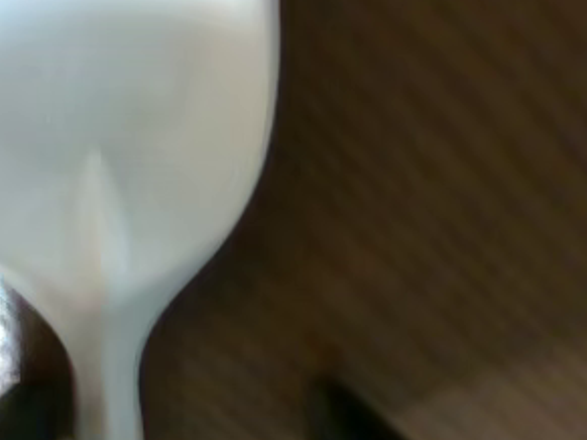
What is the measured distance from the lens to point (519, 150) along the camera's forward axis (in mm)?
86

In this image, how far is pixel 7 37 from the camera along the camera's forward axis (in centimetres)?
6.2

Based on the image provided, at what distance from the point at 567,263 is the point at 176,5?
6.2 cm

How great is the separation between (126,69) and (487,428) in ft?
0.25

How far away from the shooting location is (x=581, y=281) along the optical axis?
9.6 cm

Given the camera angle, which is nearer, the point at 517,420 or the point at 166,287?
the point at 166,287

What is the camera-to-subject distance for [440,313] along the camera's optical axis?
9.5 cm

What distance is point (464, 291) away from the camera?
94 millimetres

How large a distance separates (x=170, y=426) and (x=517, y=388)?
1.99 inches

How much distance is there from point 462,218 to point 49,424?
6.4cm

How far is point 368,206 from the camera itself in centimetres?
8.6

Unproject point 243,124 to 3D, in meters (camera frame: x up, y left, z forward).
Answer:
(0.010, 0.006, 0.071)

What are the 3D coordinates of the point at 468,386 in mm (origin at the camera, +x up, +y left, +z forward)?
(-24, -24, 102)

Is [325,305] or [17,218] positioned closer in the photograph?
[17,218]

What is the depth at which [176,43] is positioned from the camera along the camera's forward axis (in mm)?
66

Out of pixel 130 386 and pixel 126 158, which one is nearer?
pixel 126 158

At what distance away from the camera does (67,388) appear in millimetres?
90

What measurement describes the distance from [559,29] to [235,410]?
6.5 centimetres

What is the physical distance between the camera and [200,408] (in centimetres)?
9.6

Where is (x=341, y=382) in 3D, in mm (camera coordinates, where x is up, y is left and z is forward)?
(-23, -6, 98)

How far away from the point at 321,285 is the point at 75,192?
0.04 m
